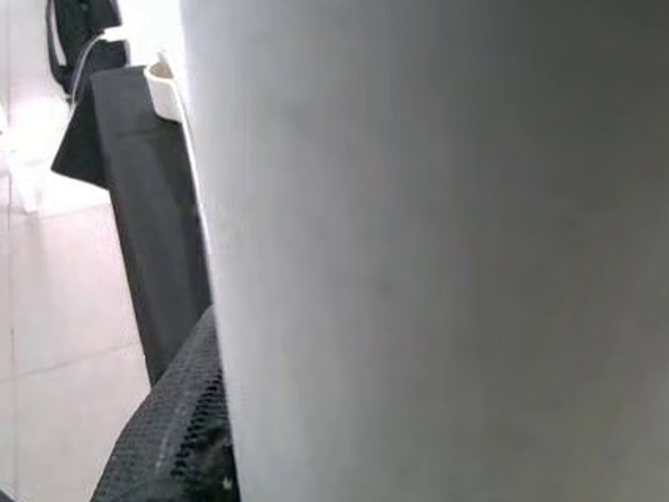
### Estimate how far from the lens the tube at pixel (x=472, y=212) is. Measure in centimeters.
4.5 centimeters.

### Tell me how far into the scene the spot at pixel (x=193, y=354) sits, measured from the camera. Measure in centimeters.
7.6 centimeters.

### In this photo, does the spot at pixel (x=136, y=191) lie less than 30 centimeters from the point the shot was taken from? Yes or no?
No.

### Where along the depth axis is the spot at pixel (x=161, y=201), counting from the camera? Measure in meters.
0.458 meters.

